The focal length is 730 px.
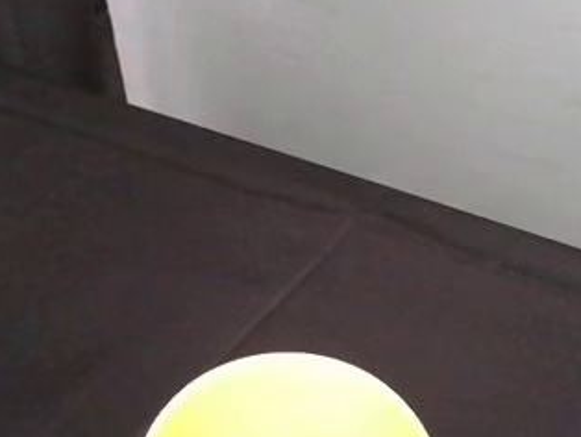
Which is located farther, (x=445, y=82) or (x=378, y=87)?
(x=378, y=87)

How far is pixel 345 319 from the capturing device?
0.387 m

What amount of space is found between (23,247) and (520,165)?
484 mm

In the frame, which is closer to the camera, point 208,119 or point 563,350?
point 563,350

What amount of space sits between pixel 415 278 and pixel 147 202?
0.616 ft

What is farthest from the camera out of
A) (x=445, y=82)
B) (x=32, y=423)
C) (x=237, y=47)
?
(x=237, y=47)

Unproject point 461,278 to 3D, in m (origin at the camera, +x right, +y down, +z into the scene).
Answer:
(0.094, 0.034, 0.409)

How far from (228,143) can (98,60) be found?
351 millimetres

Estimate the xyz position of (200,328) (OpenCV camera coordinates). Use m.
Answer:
(-0.048, 0.059, 0.385)

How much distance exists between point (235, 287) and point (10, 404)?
0.137 meters

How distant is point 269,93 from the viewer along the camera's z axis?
888 mm

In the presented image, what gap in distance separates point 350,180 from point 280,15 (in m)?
0.384

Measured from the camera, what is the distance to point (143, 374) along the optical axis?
1.180 ft

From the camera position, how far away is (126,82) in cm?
104.2

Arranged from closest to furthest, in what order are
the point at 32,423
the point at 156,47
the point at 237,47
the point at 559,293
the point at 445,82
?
the point at 32,423 → the point at 559,293 → the point at 445,82 → the point at 237,47 → the point at 156,47

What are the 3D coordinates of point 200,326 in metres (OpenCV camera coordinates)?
(-0.048, 0.058, 0.387)

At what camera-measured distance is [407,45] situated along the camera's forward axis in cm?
74.3

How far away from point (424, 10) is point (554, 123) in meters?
0.159

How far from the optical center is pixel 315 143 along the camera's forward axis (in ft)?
2.892

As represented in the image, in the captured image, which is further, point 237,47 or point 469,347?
point 237,47

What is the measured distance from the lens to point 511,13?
66.5 cm

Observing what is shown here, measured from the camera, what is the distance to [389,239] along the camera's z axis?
1.447ft

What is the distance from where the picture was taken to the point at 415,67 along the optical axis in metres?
0.748
